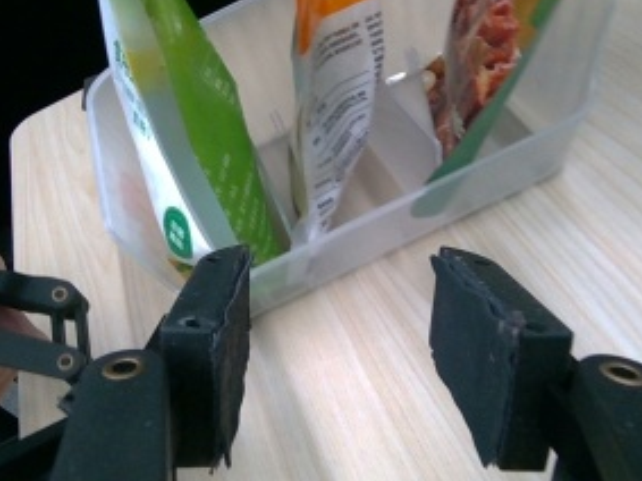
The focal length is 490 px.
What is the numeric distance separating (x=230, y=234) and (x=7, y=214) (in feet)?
3.588

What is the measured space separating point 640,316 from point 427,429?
10.8 centimetres

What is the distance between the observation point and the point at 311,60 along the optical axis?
203 millimetres

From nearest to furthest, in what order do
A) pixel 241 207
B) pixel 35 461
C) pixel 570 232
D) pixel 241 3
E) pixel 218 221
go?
pixel 35 461, pixel 218 221, pixel 241 207, pixel 570 232, pixel 241 3

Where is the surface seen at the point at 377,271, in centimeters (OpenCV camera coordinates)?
(3.0, 1.7, 27.1)

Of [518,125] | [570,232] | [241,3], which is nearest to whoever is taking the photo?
[570,232]

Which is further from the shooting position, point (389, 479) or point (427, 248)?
point (427, 248)

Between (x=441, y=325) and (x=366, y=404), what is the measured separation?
14.8cm

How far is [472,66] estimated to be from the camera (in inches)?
9.18

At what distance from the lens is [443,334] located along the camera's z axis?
0.096m

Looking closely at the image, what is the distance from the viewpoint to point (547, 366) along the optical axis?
71 mm

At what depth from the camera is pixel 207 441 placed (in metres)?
0.072

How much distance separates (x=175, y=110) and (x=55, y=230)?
0.244 metres

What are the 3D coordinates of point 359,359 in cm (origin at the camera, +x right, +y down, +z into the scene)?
(1.9, 5.9, 24.5)

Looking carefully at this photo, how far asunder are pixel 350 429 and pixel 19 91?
3.091 feet

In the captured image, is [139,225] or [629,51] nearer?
[139,225]

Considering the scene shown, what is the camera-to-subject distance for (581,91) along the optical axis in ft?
0.800

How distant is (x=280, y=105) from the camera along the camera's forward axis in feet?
1.083

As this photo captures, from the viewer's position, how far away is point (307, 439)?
0.229 meters

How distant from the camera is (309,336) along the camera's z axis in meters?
0.258

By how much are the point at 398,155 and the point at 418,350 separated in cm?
12.8

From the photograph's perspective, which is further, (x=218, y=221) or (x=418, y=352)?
(x=418, y=352)

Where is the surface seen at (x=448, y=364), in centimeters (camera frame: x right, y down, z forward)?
(2.4, 2.3, 9.4)
